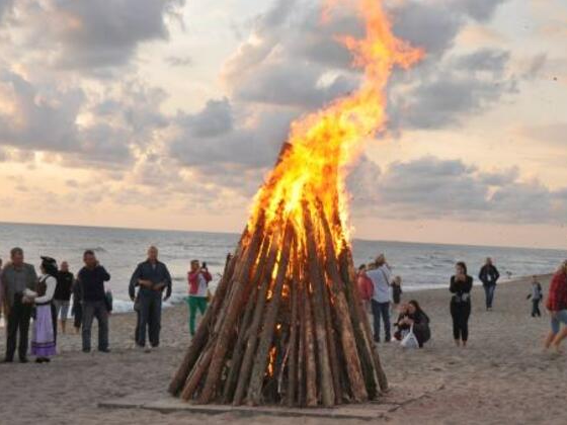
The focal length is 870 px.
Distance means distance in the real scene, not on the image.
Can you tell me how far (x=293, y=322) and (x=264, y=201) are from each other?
1568mm

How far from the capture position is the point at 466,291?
15821mm

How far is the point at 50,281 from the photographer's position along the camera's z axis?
14089 mm

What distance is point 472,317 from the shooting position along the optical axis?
1053 inches

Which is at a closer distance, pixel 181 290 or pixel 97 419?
pixel 97 419

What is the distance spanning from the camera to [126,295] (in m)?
41.9

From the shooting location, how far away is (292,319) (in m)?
9.89

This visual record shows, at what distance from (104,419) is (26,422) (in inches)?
31.1

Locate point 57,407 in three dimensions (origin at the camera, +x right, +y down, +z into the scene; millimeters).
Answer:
(-2588, 2230, 9956)

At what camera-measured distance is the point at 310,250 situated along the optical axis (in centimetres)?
1010

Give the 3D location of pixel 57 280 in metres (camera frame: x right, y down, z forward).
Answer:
(-4.11, 1.24, 15.80)

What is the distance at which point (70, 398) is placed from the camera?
10.6 metres

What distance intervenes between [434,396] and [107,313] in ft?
22.7

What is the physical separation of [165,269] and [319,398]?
20.7 feet

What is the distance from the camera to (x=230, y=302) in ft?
33.1

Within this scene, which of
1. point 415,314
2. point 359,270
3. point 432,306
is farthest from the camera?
point 432,306

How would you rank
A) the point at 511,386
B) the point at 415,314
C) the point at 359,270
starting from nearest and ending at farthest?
the point at 511,386 → the point at 415,314 → the point at 359,270

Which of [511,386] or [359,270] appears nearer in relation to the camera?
[511,386]

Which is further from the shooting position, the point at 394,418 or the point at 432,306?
the point at 432,306

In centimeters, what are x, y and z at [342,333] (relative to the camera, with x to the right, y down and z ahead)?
(68, 140, 1003)

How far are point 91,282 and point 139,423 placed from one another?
629cm

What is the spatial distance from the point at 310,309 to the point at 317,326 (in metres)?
0.22

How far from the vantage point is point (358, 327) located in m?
10.3
